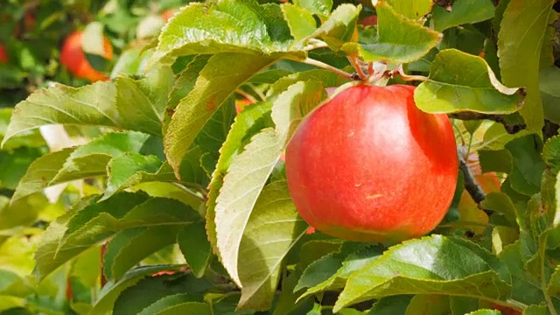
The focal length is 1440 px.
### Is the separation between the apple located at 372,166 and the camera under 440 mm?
Nope.

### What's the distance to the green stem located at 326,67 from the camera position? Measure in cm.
67.7

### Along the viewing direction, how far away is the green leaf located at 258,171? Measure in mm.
647

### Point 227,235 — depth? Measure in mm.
637

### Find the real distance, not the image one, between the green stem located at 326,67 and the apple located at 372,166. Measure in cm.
6.6

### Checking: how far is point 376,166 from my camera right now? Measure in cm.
63.5

